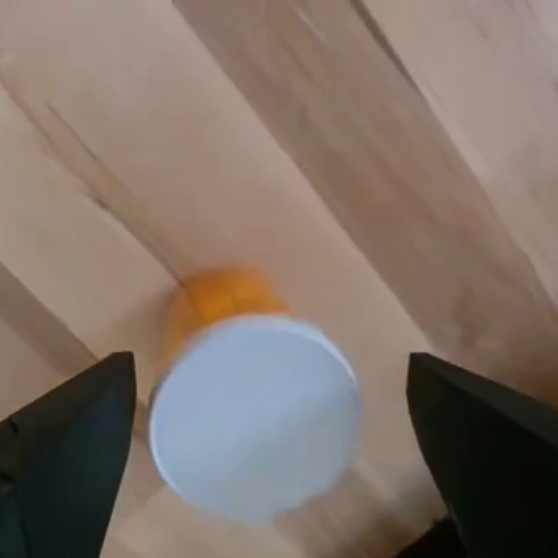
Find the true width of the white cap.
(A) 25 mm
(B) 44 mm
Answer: B
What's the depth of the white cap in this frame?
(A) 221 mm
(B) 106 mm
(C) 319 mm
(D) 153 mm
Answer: B
